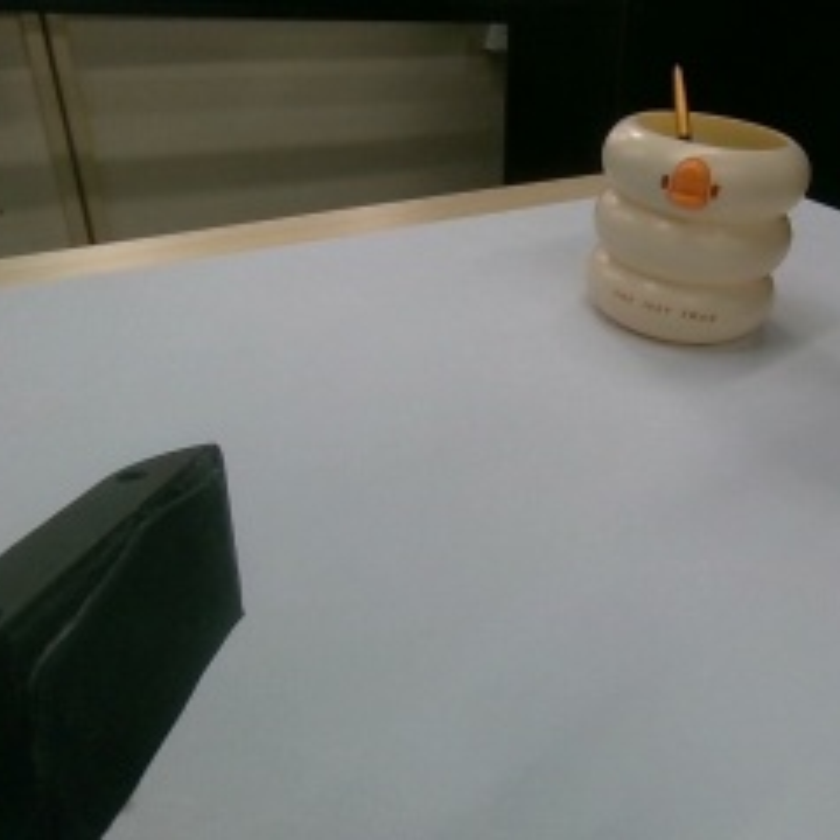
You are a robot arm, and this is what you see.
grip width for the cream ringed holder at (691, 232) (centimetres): 9.5
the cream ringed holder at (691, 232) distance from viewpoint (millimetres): 356
